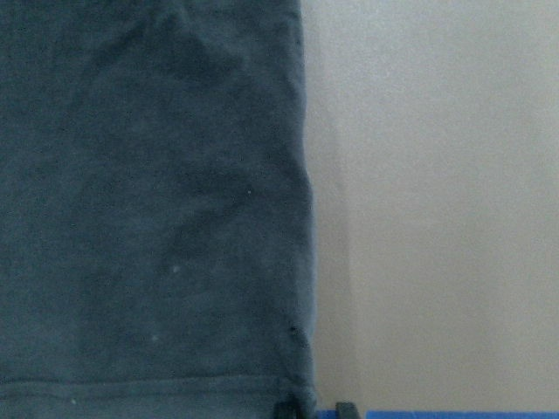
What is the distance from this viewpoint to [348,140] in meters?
0.177

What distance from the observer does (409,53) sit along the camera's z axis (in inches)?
7.21

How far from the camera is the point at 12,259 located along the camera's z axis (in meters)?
0.170

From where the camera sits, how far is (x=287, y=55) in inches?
7.08

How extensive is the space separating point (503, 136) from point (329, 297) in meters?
0.103

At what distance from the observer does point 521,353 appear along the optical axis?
0.160m

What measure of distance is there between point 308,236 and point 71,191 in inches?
4.11

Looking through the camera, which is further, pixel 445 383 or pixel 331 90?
pixel 331 90

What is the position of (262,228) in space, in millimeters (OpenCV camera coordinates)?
(-7, 8, 165)

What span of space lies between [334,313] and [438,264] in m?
0.047

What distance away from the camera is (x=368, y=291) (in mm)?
165

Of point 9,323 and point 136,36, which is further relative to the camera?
point 136,36

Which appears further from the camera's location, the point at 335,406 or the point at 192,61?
the point at 192,61

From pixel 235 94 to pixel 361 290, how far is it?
3.92 inches

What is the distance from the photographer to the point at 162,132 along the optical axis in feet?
0.582

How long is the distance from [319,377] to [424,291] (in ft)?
0.180

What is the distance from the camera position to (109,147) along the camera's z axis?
0.178 meters

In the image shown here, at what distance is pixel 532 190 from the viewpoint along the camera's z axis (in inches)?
6.72

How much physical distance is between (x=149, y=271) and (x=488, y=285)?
5.48 inches

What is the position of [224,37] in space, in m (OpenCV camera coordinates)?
(-0.026, -0.077, 0.183)

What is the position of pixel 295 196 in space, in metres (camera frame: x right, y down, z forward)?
(0.006, -0.005, 0.165)
